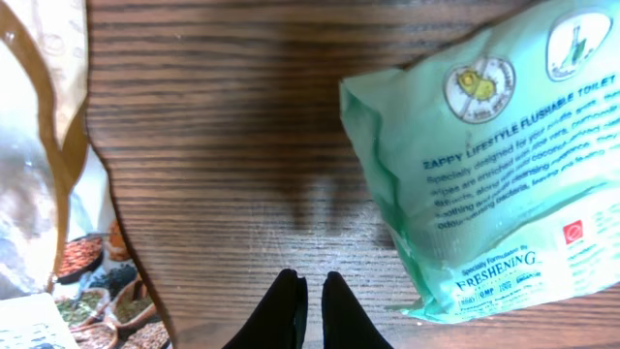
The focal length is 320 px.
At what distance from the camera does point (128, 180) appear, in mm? 107
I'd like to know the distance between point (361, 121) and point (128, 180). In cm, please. 8.4
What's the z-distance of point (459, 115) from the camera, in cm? 6.3
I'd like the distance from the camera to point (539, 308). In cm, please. 11.6
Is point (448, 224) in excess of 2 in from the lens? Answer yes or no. yes
